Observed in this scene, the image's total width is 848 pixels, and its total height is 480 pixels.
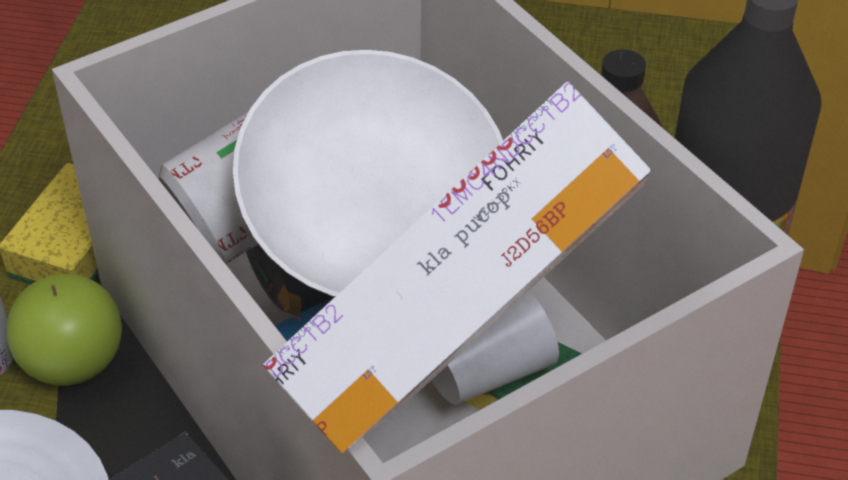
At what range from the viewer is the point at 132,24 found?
1374 millimetres

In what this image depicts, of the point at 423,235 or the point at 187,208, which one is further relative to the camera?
the point at 187,208

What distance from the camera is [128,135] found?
41.32 inches

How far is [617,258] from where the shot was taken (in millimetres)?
1045

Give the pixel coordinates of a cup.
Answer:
(501,353)

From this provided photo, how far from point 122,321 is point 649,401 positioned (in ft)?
1.435

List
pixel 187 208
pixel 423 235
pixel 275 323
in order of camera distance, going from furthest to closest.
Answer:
pixel 275 323 > pixel 187 208 > pixel 423 235

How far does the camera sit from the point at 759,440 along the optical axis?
1.051 metres

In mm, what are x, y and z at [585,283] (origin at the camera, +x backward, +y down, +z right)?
(-1100, 32, 120)

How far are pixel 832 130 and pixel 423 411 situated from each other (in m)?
1.237

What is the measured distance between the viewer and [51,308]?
1036mm

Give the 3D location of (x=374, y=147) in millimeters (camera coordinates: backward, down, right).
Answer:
(-991, -62, -33)

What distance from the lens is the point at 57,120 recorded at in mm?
1282

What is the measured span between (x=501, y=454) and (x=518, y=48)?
339 mm

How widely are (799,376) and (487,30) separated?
126.8 centimetres

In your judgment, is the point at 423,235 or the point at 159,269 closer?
the point at 423,235

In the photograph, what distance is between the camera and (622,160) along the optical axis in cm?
71.7

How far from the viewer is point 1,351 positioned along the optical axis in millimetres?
1073
